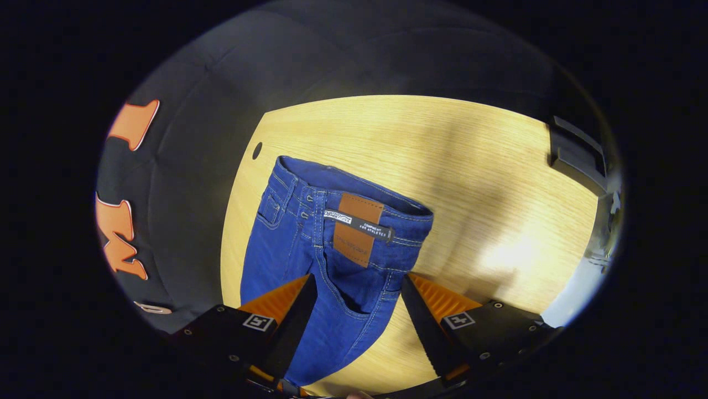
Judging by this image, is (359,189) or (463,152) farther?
(359,189)

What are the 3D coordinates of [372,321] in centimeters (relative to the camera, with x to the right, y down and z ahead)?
(1.7, 12.9, 13.7)

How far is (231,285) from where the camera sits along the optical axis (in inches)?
16.67

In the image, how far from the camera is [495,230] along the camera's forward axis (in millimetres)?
106

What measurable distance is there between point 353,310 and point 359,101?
295mm

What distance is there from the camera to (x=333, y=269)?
171 millimetres

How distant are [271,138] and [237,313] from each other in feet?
1.288

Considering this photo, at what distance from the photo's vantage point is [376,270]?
0.145 m

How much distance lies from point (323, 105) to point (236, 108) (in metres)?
0.249

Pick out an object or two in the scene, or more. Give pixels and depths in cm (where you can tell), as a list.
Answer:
- jeans (293, 250): 22.1 cm
- black box (578, 155)

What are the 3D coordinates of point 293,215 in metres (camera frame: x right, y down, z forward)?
(-0.087, 0.019, 0.237)

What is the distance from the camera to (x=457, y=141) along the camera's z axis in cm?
13.4

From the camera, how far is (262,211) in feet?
0.990

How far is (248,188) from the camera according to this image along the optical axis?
37.0 cm

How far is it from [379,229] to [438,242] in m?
0.052

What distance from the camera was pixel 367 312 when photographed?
0.139 m

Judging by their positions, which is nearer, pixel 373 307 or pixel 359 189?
pixel 373 307

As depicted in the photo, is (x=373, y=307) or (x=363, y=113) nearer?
(x=373, y=307)
